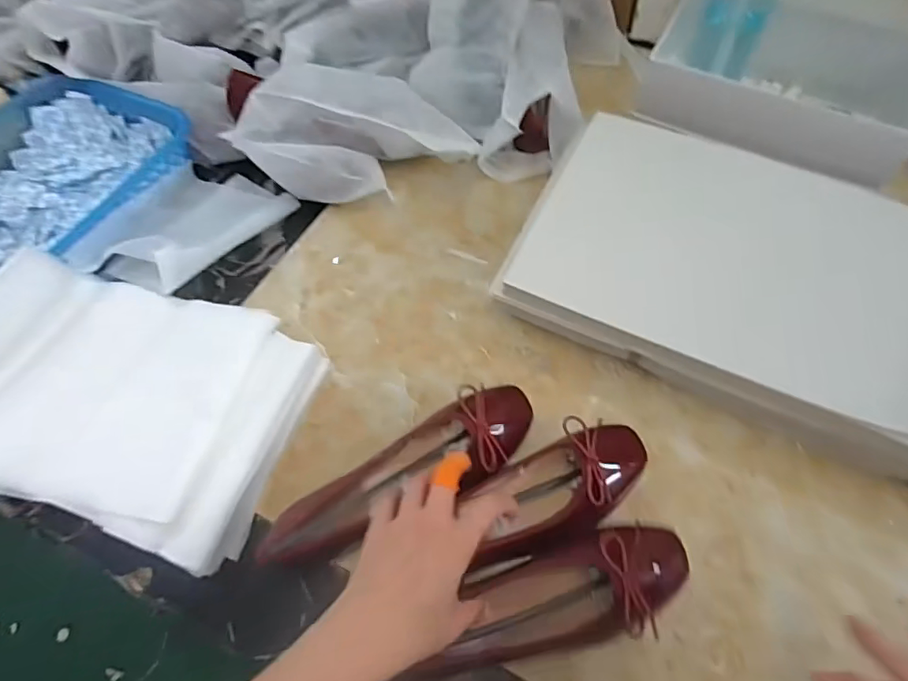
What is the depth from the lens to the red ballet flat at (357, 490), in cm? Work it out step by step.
Opposite edges: (261, 565), (523, 393)
True size parallel to the image plane ≈ 26.7 cm
Size in the image = √((523 − 261)² + (565 − 393)²) = 313 px
Focal length ≈ 530 px
Depth = focal length × true size ÷ size in the image = 530 × 26.7 ÷ 313 = 45.2 cm
